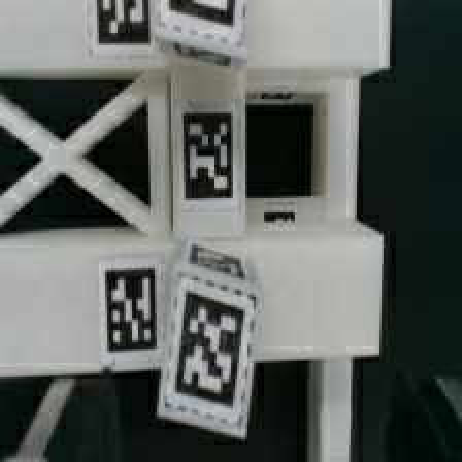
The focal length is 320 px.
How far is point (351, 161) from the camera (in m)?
0.210
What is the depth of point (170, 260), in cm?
13.6
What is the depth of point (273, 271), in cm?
13.9
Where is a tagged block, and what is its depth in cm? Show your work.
Location: (207, 372)
Edges: (168, 334), (252, 343)
Size in pixels = √((252 − 168)² + (343 − 334)²) = 84 px
Actual size ≈ 2.8 cm
Distance from the camera = focal length × actual size ÷ size in pixels = 320 × 2.8 ÷ 84 = 10.7 cm
